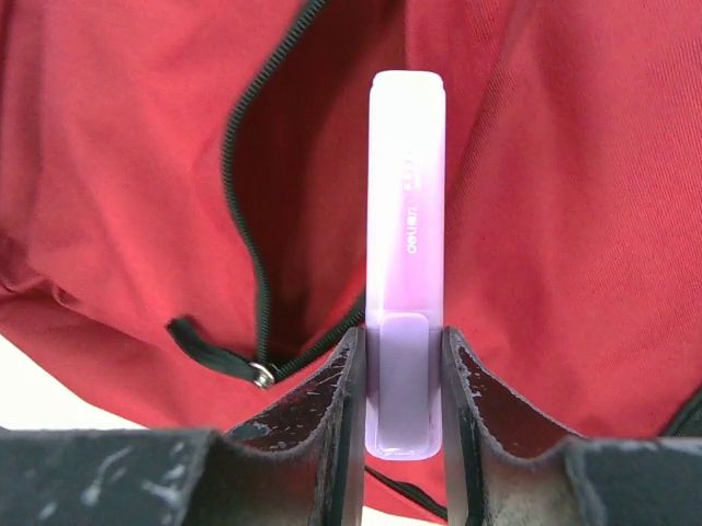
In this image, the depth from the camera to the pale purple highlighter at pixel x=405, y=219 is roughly 13.7 cm.
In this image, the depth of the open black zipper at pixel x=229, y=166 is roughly 17.6 cm.
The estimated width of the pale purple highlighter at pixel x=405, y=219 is 2.2 cm.
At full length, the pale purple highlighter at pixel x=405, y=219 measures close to 11.2 cm.
